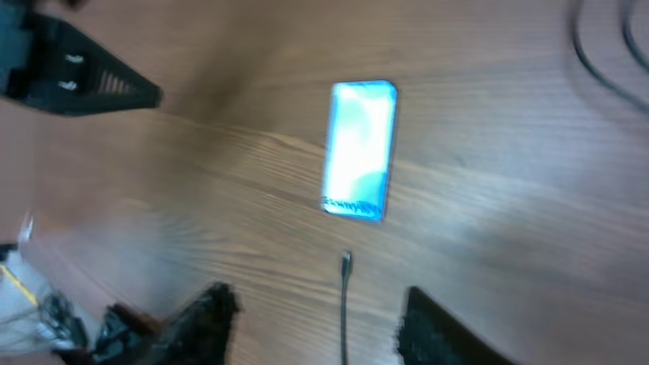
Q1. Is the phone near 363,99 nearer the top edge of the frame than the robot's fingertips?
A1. yes

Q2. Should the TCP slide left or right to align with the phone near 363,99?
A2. right

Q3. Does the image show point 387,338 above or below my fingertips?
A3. below

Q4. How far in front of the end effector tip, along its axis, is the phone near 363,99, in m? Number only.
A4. 0.321

